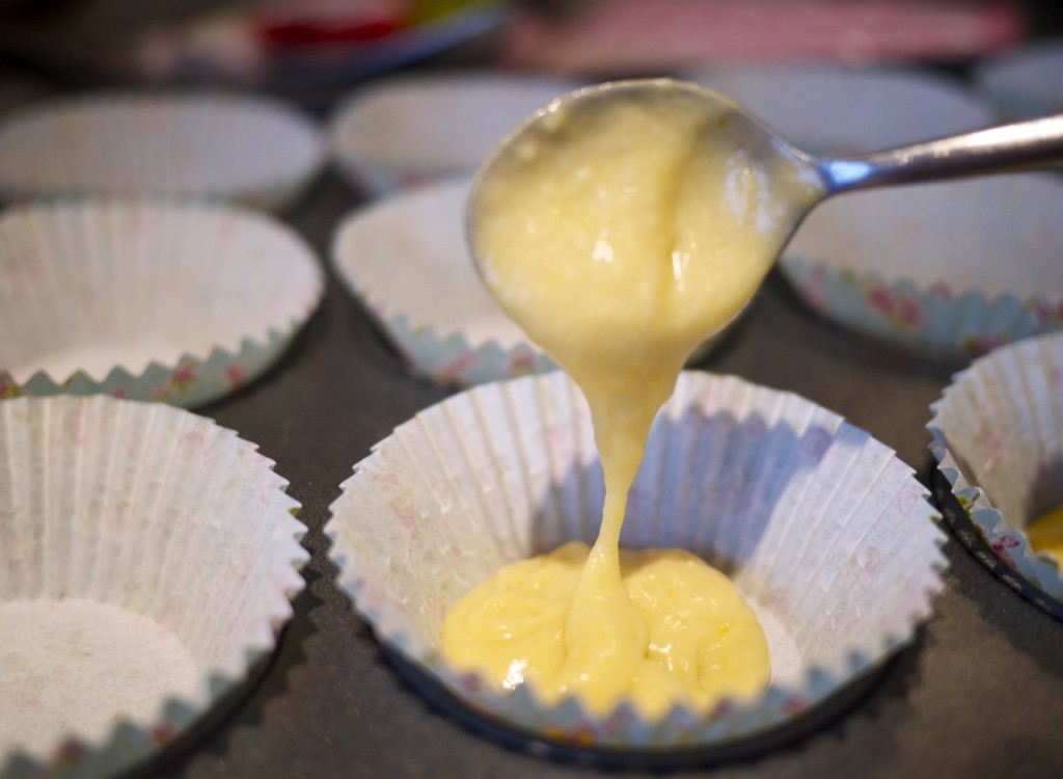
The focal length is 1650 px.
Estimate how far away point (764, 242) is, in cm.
17.4
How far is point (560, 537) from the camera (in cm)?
19.6
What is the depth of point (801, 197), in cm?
17.3
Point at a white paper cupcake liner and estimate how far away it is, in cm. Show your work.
Pixel: (684, 491)
Endpoints: (332, 509), (944, 560)
Apparent span = sqrt((944 - 332)**2 + (560 - 509)**2) = 614 px
True span ~ 6.9 cm
Depth = focal length * true span / apparent span = 1650 * 6.9 / 614 = 18.5 cm
